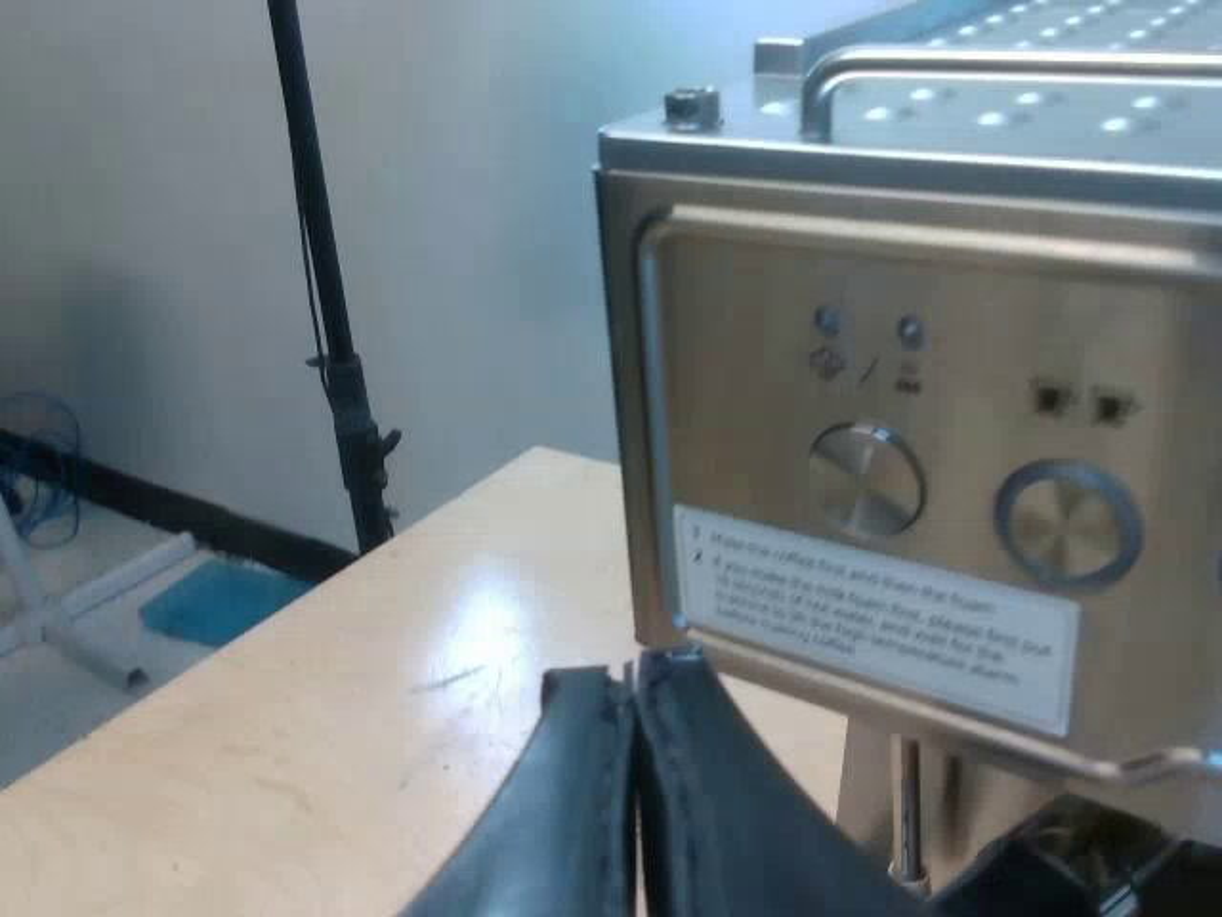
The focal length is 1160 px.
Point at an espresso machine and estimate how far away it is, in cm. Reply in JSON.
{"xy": [913, 262], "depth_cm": 16.1}
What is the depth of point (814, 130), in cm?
17.1
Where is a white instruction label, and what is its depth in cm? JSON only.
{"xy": [978, 644], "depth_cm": 18.1}
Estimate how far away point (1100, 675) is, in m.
0.172
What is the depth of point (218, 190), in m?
1.776
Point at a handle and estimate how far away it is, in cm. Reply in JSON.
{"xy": [842, 65], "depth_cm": 16.3}
